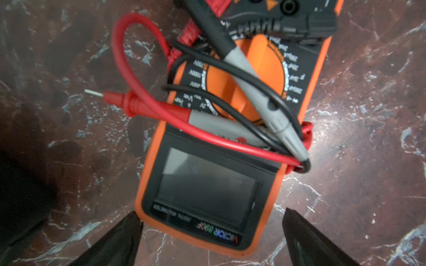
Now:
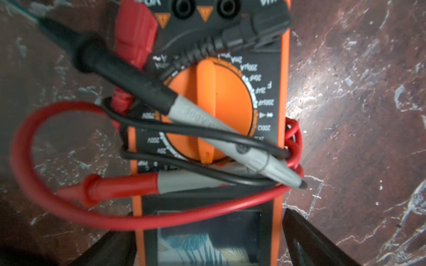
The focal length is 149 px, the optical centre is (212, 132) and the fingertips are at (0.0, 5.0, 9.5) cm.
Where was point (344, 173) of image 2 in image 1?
[341, 194]
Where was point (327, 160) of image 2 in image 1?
[328, 176]
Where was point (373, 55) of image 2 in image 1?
[389, 93]
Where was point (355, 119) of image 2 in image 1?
[361, 145]
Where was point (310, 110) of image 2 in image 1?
[323, 124]
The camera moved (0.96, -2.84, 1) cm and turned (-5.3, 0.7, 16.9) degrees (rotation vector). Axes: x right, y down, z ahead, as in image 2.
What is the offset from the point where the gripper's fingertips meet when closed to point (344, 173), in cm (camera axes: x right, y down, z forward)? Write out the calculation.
In image 1: (341, 194)
Lens distortion: small
Corrected for the turn = (341, 194) rotated by (5.3, -0.7, -16.9) degrees = (345, 140)
Parallax in y = 140 − 173 = -33 px
Pixels from centre = 140 − 132 = 8 px
Depth = (focal length × move down − pixels from centre × move ahead) / parallax = (149 × (-2.84) − 8 × 1) / (-33) = (-423.16 − 8) / (-33) = -431.16 / (-33) = 13.1 cm
Right of the camera ≈ 11.6 cm
Down from the camera ≈ 3.4 cm
From the fingertips = (right, down, depth) − fingertips = (11.6, 3.4, 13.1) − (0.0, 5.0, 9.5) = (11.6, -1.6, 3.6) cm
If I closed now, would that point be between the fingertips? no
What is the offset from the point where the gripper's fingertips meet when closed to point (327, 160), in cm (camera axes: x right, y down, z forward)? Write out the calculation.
In image 1: (328, 176)
Lens distortion: small
Corrected for the turn = (328, 176) rotated by (5.3, -0.7, -16.9) degrees = (329, 127)
Parallax in y = 127 − 160 = -33 px
Pixels from centre = 127 − 132 = -5 px
Depth = (focal length × move down − pixels from centre × move ahead) / parallax = (149 × (-2.84) − (-5) × 1) / (-33) = (-423.16 − (-5)) / (-33) = -418.16 / (-33) = 12.7 cm
Right of the camera = (x − centre x) × depth / focal length = (327 − 212) × 12.7 / 149 = 9.8 cm
Down from the camera = (y − centre y) × depth / focal length = (160 − 132) × 12.7 / 149 = 2.4 cm
From the fingertips = (right, down, depth) − fingertips = (9.8, 2.4, 12.7) − (0.0, 5.0, 9.5) = (9.8, -2.6, 3.2) cm
If I closed now, would that point be between the fingertips? no
